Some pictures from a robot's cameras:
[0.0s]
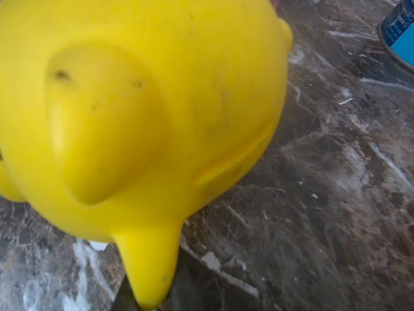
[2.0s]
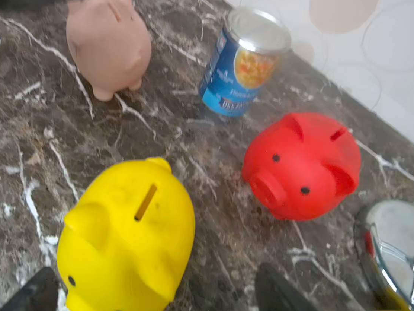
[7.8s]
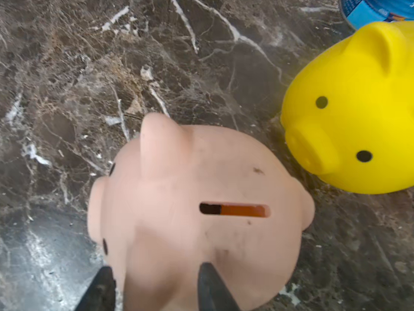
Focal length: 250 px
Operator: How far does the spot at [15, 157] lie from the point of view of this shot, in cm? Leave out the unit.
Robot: 19.0
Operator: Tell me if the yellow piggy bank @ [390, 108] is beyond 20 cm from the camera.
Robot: No.
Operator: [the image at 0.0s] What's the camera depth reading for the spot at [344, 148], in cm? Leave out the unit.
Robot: 18.1
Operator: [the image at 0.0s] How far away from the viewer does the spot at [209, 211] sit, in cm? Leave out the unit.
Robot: 14.3
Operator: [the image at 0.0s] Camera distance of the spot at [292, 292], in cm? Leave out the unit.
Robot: 13.4
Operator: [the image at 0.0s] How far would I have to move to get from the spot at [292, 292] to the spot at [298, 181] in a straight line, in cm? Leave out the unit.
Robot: 5.6
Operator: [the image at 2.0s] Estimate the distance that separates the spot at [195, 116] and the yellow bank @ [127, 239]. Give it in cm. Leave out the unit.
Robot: 23.4
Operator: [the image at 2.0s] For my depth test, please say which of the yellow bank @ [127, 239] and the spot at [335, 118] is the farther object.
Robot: spot at [335, 118]
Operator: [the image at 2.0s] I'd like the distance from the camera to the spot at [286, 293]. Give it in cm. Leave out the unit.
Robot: 8.6
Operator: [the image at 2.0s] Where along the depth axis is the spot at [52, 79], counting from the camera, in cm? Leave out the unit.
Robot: 30.6
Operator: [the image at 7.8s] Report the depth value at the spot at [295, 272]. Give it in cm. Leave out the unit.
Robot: 21.7
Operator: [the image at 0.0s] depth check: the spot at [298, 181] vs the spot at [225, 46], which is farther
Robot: spot at [298, 181]
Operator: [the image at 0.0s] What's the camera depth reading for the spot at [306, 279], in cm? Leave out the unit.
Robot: 13.8
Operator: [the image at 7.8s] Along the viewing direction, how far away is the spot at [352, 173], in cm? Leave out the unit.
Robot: 17.7
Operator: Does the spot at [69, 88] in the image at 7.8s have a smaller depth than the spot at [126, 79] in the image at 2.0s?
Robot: Yes.
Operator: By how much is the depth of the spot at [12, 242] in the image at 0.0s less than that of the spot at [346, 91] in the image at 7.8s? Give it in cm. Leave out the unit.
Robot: 5.2
